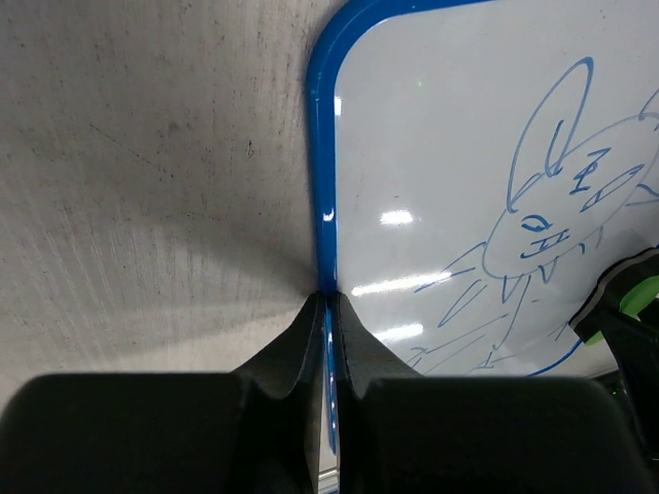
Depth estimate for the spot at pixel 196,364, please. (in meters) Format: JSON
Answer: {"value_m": 0.15}
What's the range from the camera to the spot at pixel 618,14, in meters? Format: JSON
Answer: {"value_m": 0.11}
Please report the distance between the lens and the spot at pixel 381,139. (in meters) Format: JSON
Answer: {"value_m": 0.11}
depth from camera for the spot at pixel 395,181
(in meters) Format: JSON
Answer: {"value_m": 0.12}
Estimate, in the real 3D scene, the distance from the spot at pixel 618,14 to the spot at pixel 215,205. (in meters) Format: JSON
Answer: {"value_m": 0.12}
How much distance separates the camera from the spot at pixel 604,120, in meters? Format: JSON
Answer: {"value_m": 0.14}
